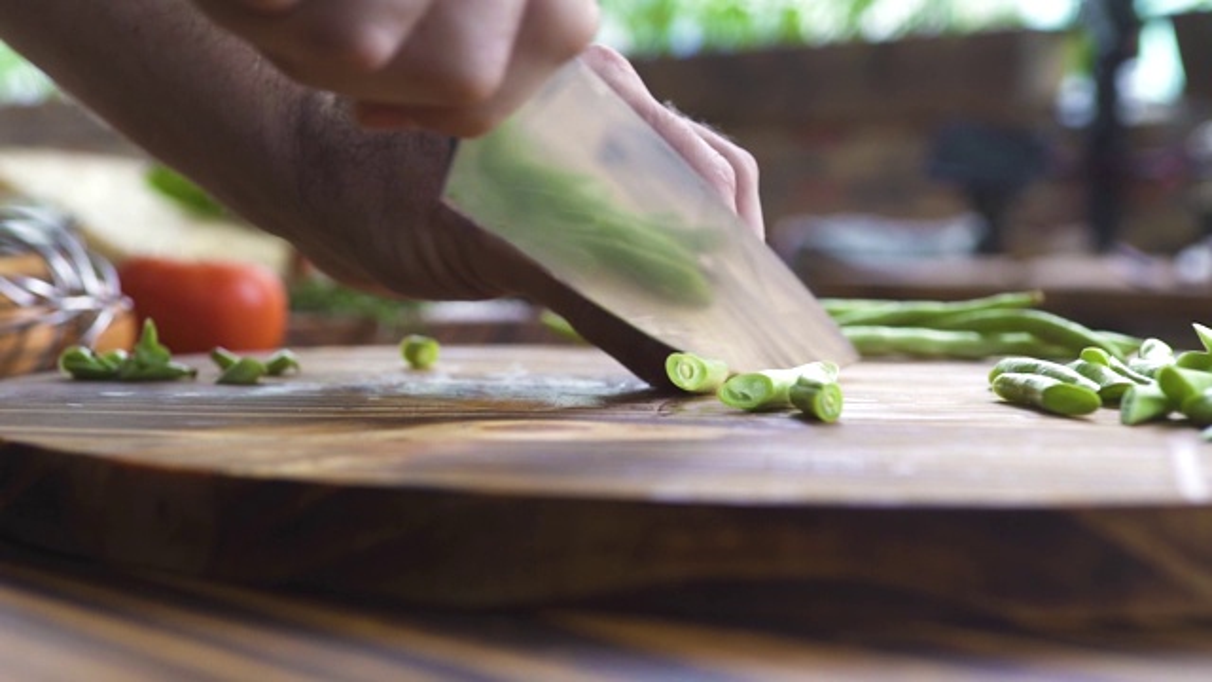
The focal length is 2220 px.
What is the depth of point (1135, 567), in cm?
53.8
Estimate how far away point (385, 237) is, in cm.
71.0
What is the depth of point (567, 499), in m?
0.547
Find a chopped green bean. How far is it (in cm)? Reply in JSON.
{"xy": [771, 385], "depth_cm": 66.9}
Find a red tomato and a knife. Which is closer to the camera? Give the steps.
Red tomato: pixel (207, 304), depth ≈ 107.4 cm
Knife: pixel (637, 228), depth ≈ 69.2 cm
Compare the depths: 69.2 < 107.4
Closer: knife
